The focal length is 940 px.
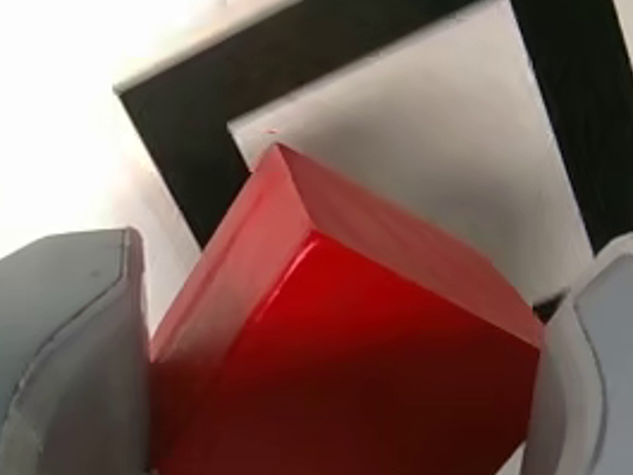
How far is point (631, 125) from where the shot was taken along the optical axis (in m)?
0.215

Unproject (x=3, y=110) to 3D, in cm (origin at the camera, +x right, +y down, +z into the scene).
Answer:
(-6.7, -2.8, 19.6)

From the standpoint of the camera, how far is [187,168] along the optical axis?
20.6 centimetres

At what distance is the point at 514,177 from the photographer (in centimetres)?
21.6

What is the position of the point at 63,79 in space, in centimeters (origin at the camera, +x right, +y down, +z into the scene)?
(-5.4, -3.3, 19.5)

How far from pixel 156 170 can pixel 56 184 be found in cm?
2.3

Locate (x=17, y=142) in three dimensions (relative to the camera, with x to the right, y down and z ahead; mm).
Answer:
(-65, -21, 199)

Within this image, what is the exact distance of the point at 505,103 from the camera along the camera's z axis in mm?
209

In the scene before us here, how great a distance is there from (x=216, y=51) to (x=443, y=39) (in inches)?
1.82

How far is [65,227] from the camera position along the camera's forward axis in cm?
20.8

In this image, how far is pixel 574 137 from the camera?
0.702 feet

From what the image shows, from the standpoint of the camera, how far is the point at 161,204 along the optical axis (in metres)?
0.209

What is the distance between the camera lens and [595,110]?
21.2 cm

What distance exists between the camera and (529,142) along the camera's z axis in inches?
8.39
